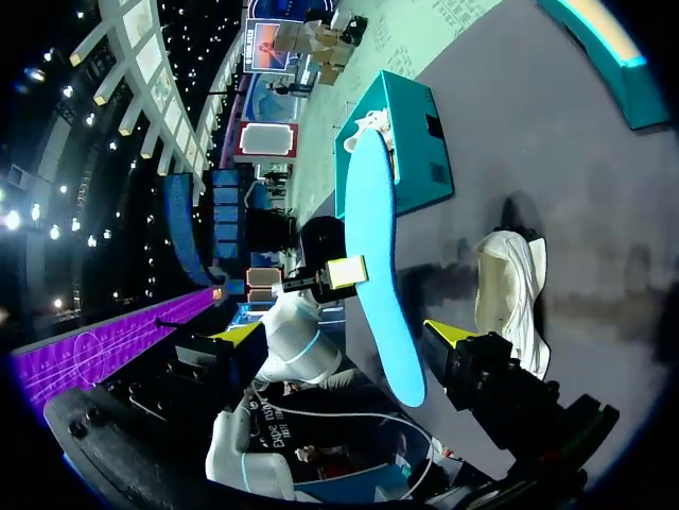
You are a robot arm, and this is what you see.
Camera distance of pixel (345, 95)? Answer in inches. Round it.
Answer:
about 130 inches
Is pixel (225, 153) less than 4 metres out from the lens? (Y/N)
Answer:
N
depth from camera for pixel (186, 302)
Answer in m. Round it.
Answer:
about 6.29 metres
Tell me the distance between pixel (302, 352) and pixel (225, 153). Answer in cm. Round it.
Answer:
about 864 centimetres
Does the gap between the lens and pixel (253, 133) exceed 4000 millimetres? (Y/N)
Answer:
Y
